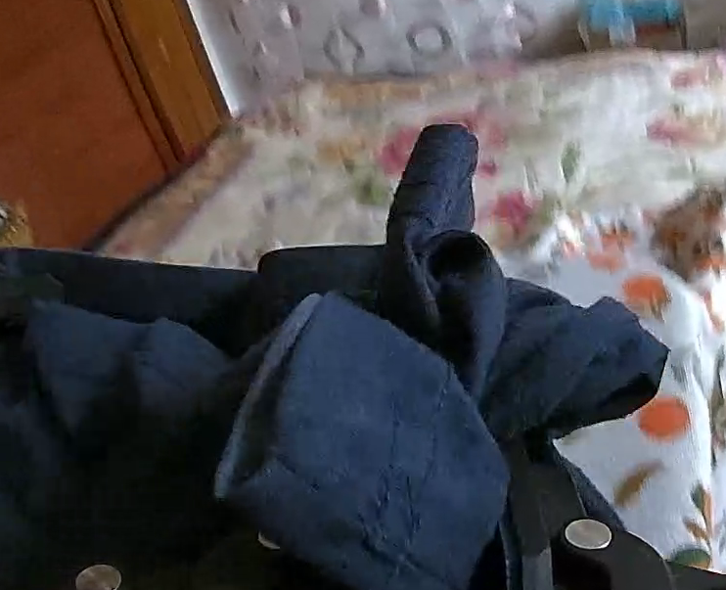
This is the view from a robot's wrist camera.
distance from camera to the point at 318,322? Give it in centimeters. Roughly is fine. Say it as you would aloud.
nine centimetres
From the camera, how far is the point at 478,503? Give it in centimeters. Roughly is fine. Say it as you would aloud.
nine centimetres
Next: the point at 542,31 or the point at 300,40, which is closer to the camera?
the point at 542,31
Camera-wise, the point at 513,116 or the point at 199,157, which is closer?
the point at 513,116
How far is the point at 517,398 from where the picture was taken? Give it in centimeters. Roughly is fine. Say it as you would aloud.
eleven centimetres
